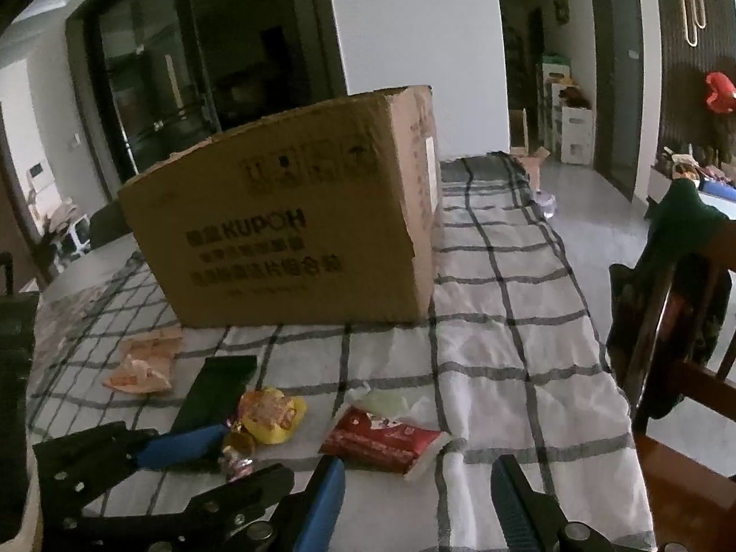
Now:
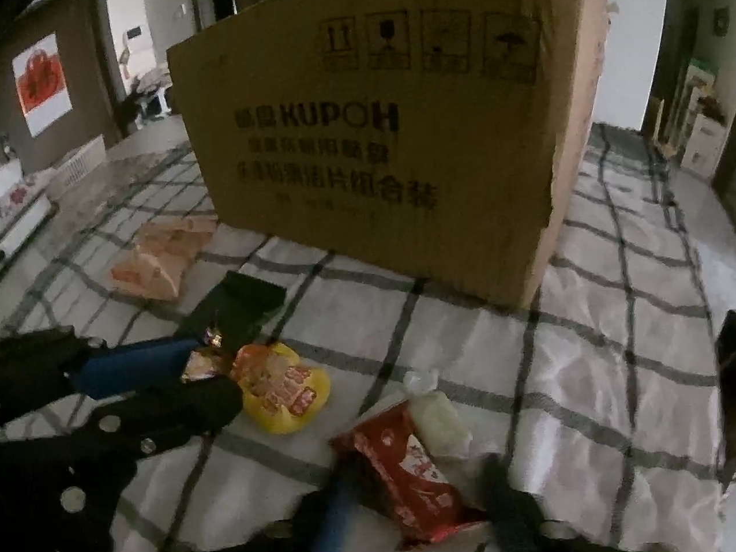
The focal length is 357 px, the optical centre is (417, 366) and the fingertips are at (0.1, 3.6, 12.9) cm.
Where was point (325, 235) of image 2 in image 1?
[272, 312]
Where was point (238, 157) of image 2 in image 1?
[193, 269]
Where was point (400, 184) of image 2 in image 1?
[315, 260]
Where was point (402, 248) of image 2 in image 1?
[328, 304]
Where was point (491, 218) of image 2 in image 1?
[379, 265]
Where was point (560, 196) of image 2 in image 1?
[418, 235]
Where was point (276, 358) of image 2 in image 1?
[266, 395]
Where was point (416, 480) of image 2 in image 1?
[385, 430]
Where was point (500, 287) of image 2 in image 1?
[401, 309]
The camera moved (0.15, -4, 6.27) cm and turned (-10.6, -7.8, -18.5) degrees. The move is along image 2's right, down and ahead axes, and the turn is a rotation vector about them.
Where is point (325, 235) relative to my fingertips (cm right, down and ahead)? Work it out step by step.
In image 1: (272, 312)
Lens distortion: too large to triangulate
Depth ≈ 18.7 cm
Right of the camera ≈ -5.2 cm
Down from the camera ≈ -7.4 cm
From the fingertips = (right, down, depth) - fingertips = (-5.2, -7.4, 18.7) - (0.1, 3.6, 12.9) = (-5.3, -11.0, 5.8) cm
Between the fingers? no
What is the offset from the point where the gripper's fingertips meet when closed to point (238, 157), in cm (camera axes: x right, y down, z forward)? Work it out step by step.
In image 1: (193, 269)
Lens distortion: large, but it has little effect on this depth
With the camera's turn undone = (193, 269) rotated by (10.6, 7.8, 18.5) degrees = (292, 142)
Shift in x = 292 - 238 = 54 px
Pixels from centre = 292 - 417 = -125 px
Depth = (focal length × move right - pixels from centre × move ahead) / shift = (357 × 0.15 - (-125) × 6.27) / 54 = (53.55 - (-783.75)) / 54 = 837.3 / 54 = 15.5 cm
Right of the camera ≈ -10.0 cm
Down from the camera ≈ -11.7 cm
From the fingertips = (right, down, depth) - fingertips = (-10.0, -11.7, 15.5) - (0.1, 3.6, 12.9) = (-10.1, -15.3, 2.6) cm
Between the fingers? no
